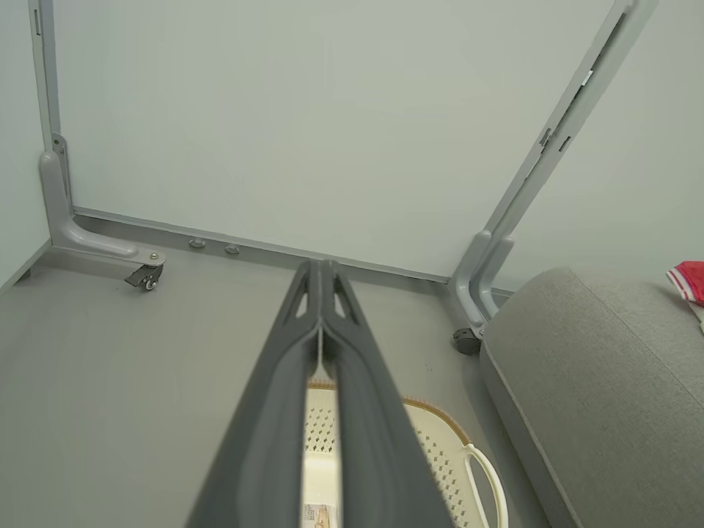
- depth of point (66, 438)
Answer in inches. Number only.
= 17.3
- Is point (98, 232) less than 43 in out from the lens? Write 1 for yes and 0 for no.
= 1
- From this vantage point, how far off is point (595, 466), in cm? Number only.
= 48.4
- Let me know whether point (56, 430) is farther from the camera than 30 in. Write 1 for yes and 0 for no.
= 0
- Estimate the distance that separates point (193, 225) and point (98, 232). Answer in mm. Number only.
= 217
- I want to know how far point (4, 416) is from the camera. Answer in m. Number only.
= 0.428
